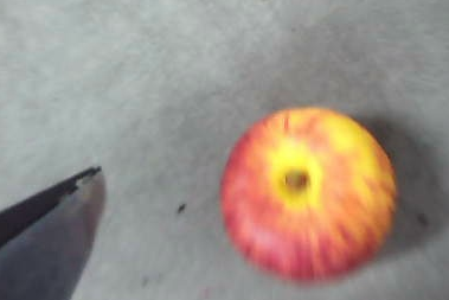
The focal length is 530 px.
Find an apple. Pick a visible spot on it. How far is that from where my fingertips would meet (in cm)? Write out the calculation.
Where the fingertips would meet: pixel (300, 182), depth ≈ 13.4 cm
Apple: pixel (308, 190), depth ≈ 20.1 cm
Ahead = object depth − fingertip depth = 20.1 − 13.4 = 6.7 cm
Right of the fingertips ≈ 0.3 cm
Down from the fingertips ≈ 1.6 cm
Distance = √(ahead² + right² + down²) = √(6.7² + 0.3² + 1.6²) = 6.9 cm
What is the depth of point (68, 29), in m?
0.319
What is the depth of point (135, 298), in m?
0.268
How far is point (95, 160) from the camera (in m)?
0.293
